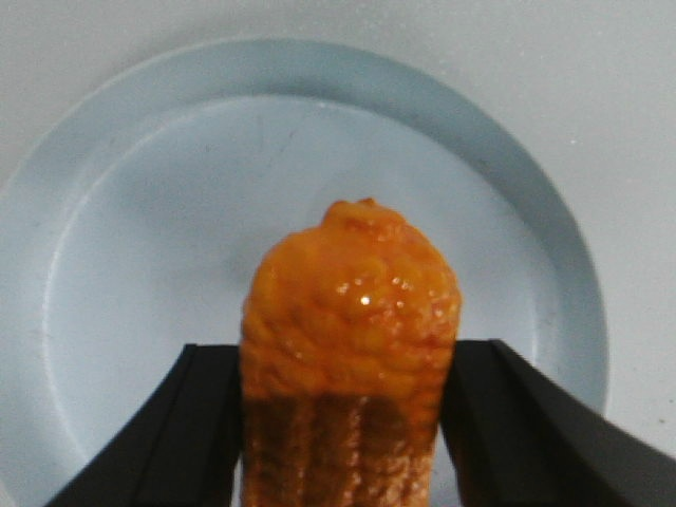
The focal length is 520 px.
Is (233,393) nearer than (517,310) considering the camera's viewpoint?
Yes

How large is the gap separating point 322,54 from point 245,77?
2.2 cm

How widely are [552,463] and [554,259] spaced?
0.084m

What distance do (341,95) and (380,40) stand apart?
19mm

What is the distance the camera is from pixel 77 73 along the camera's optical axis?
0.152 meters

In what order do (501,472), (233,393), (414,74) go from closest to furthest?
(501,472)
(233,393)
(414,74)

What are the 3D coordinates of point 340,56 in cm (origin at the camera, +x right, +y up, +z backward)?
(0.2, 5.0, -14.3)

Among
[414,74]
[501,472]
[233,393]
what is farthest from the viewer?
[414,74]

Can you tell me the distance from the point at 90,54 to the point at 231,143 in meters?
0.048

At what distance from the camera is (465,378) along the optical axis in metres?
0.100

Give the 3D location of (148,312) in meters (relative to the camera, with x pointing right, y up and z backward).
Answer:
(-0.057, -0.022, -0.161)

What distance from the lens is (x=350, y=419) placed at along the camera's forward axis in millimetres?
96

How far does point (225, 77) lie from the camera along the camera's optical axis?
0.477 feet

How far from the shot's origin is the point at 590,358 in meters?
0.156

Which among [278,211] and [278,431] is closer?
[278,431]

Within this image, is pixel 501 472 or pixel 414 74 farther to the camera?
pixel 414 74

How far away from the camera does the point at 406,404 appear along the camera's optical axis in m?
0.097

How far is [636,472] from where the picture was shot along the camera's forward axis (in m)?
0.070

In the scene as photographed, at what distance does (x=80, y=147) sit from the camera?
0.153 metres

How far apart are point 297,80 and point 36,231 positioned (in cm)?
8.8

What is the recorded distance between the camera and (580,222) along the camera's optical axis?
15.3 cm

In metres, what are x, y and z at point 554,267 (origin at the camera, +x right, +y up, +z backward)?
(0.065, -0.008, -0.154)

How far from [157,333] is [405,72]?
10.7 centimetres
